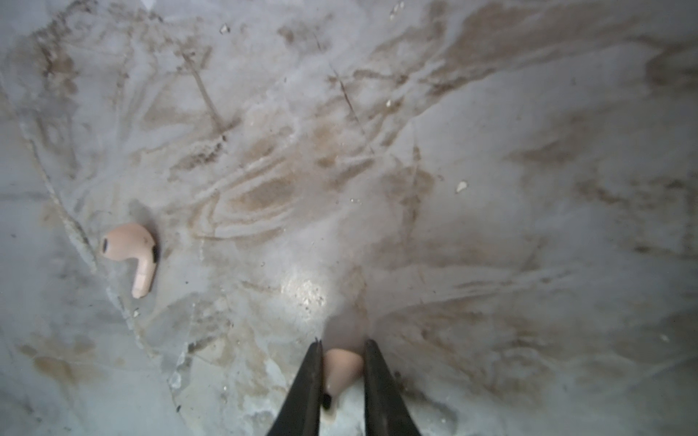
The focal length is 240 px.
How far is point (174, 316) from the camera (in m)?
0.114
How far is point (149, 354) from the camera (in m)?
0.120
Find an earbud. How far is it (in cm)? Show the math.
Pixel: (127, 242)
Edge pixels: (115, 228), (152, 279)
Apparent span = sqrt((152 - 115)^2 + (279 - 228)^2) = 63 px
Actual span ≈ 2.6 cm
Distance from the camera = focal length * actual span / apparent span = 240 * 2.6 / 63 = 9.9 cm
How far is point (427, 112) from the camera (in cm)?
8.3
